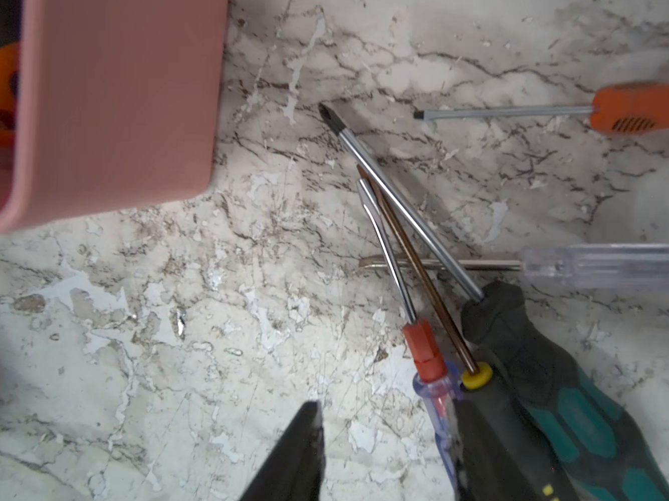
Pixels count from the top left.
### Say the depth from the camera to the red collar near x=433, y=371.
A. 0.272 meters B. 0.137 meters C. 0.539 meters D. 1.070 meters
B

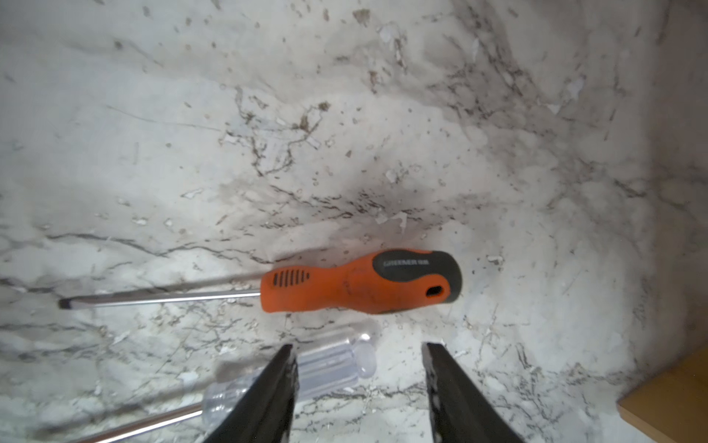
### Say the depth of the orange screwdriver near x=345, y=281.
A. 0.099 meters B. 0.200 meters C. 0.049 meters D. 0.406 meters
A

